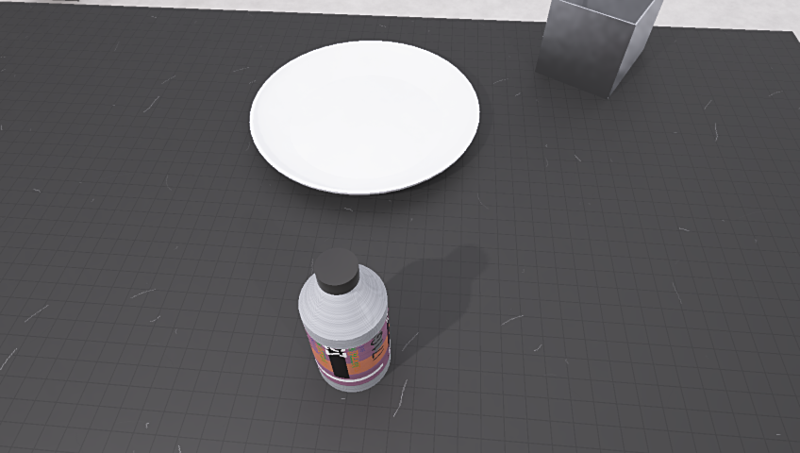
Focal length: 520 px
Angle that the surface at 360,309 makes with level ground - 56 deg
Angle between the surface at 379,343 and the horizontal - 90 deg
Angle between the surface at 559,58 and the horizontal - 90 deg
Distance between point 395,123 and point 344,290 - 35.0 cm
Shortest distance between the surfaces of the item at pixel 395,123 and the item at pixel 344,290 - 13.7 cm
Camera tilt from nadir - 37 deg
